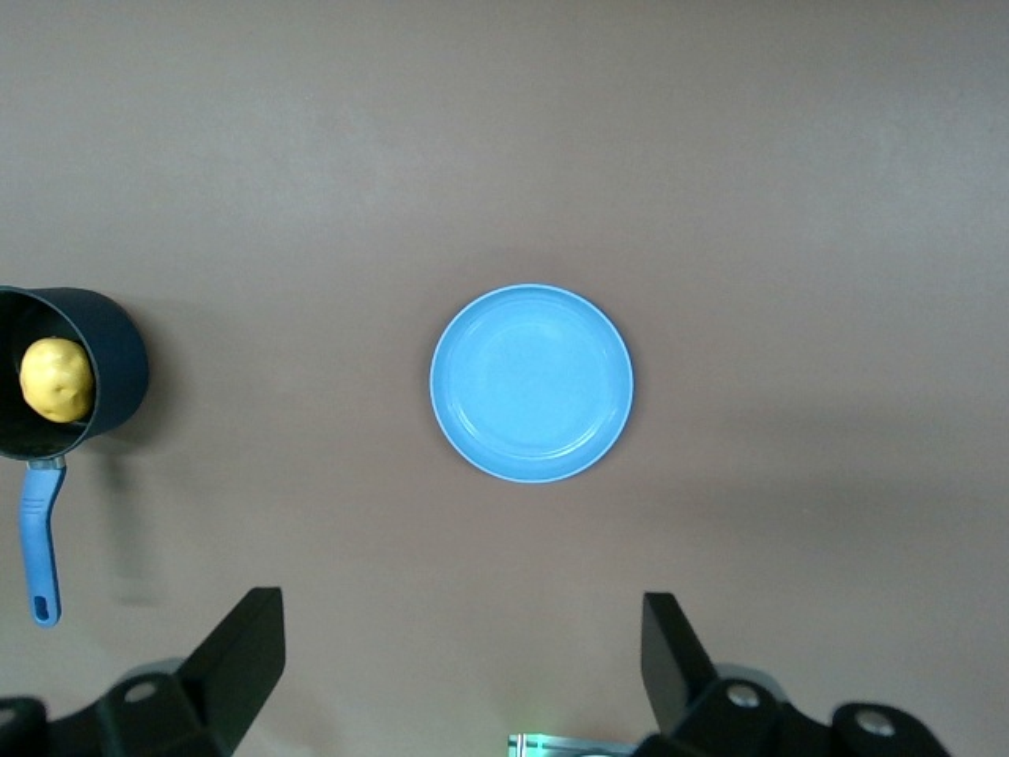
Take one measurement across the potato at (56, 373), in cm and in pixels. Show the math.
True size: about 8.7 cm
Edge pixels: (56, 338), (56, 423)
Size in pixels = 423 - 338 = 85 px
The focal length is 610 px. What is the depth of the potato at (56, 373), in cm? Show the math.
Depth = focal length * true size / size in pixels = 610 * 8.7 / 85 = 62.4 cm
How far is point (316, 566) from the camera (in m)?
0.689
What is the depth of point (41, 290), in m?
0.588
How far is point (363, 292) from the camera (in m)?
0.619
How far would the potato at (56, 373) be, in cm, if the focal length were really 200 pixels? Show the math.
Depth = focal length * true size / size in pixels = 200 * 8.7 / 85 = 20.5 cm
